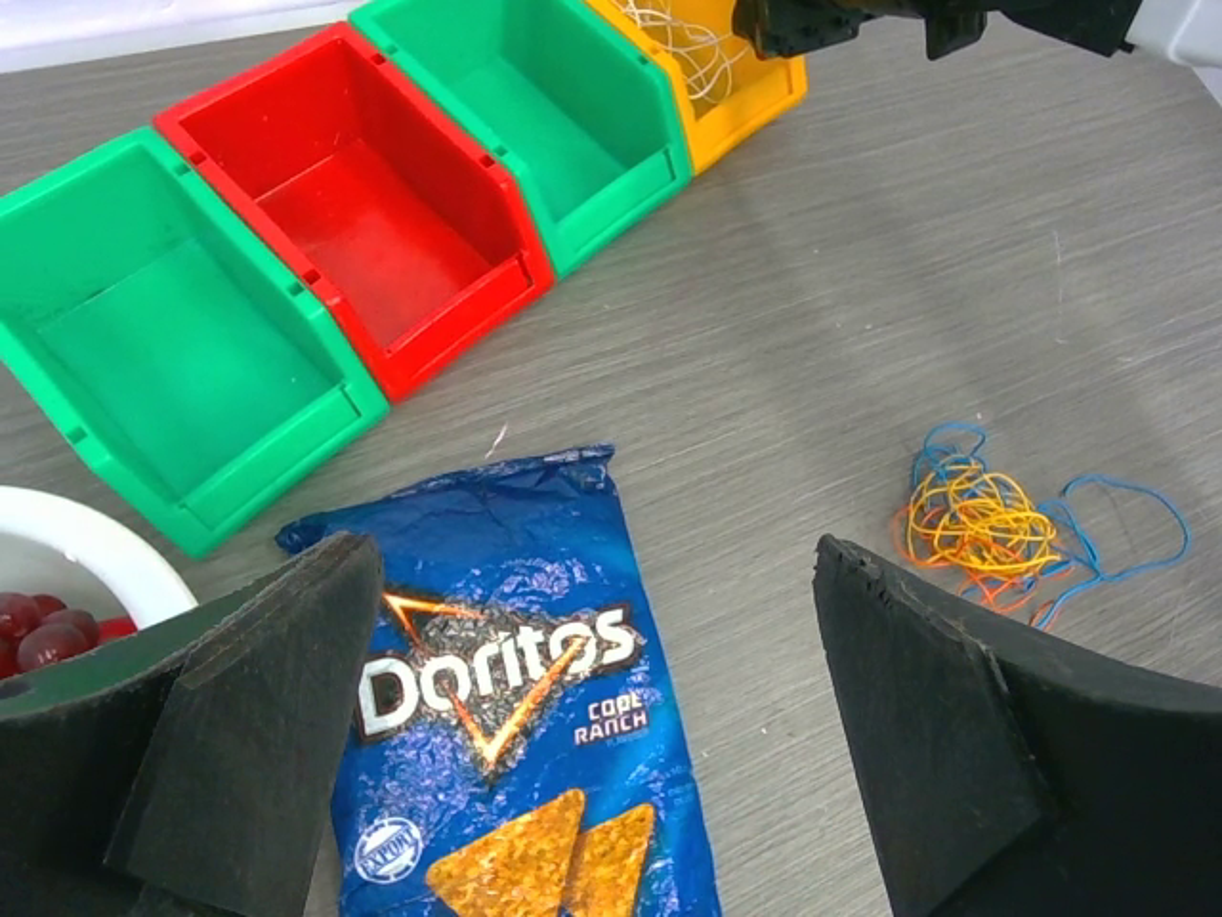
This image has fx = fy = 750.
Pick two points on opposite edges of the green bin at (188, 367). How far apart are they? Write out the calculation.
Real span ≈ 18.5 cm
Edge pixels: (38, 179), (287, 487)
Apparent span = √((287 − 38)² + (487 − 179)²) = 396 px
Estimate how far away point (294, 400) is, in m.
0.411
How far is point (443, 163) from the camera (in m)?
0.419
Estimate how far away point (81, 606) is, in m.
0.268
